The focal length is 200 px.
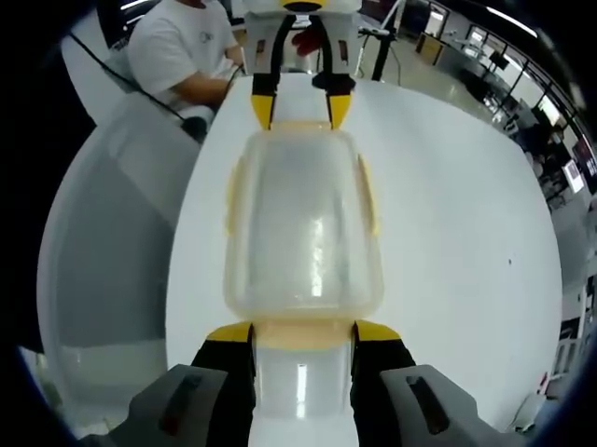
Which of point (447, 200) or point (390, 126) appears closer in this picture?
point (447, 200)

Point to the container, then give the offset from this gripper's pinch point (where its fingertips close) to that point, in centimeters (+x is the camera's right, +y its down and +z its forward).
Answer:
[303,223], offset (-1.0, -6.0, 5.8)

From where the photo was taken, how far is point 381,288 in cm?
21.2

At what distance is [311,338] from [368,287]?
97 millimetres

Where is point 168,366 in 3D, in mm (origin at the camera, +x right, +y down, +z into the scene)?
(-173, 179, 164)

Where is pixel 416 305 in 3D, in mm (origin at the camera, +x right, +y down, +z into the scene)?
(143, 96, 203)

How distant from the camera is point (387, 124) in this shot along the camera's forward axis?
32.0cm

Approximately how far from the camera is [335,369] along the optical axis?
7.01 inches

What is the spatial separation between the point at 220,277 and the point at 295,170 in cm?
14.9

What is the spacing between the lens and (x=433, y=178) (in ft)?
0.905

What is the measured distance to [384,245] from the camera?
0.759 ft

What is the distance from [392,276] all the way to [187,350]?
0.268 m

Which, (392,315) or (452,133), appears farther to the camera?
(452,133)

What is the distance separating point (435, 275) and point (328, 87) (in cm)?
25.7

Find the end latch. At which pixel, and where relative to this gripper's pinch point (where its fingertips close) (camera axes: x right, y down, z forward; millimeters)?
[303, 337], offset (-10, 11, -21)

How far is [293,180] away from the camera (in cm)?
20.3

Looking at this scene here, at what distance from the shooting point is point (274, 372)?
6.91 inches

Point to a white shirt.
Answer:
(182,47)

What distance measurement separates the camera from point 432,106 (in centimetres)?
37.7

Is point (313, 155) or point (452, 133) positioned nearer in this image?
point (313, 155)
